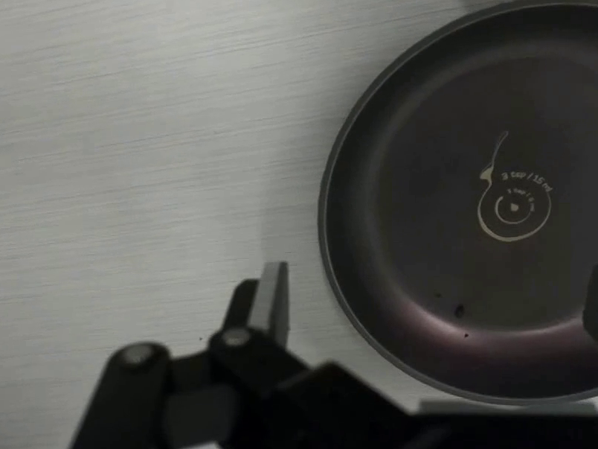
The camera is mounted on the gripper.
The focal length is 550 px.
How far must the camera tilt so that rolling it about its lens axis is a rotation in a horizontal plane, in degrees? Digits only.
24
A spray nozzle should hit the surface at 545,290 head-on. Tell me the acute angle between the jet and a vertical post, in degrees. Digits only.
1
